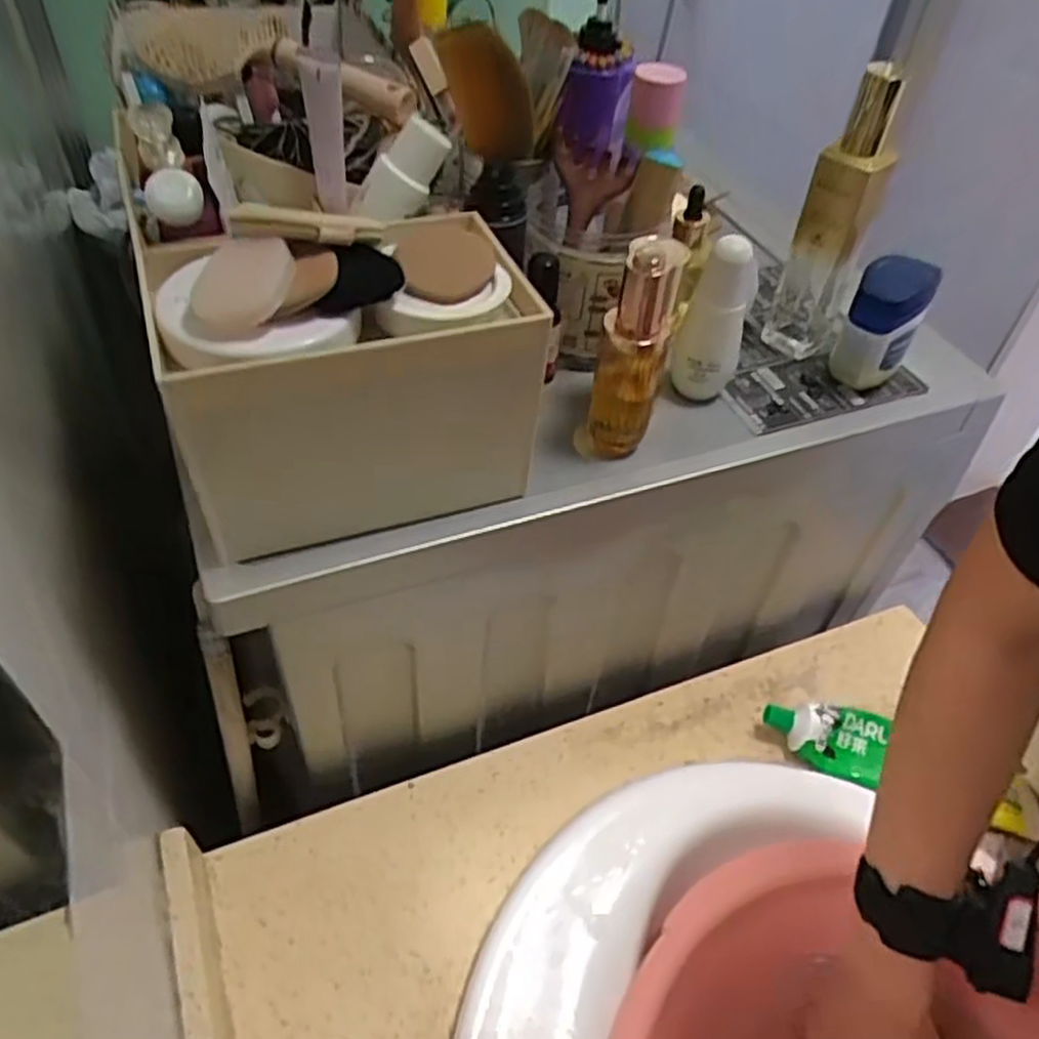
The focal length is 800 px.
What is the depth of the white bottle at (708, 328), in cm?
51.5
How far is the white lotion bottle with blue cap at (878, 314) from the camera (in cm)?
55.4
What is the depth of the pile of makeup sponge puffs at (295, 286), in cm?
36.6
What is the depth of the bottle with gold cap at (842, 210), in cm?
54.6
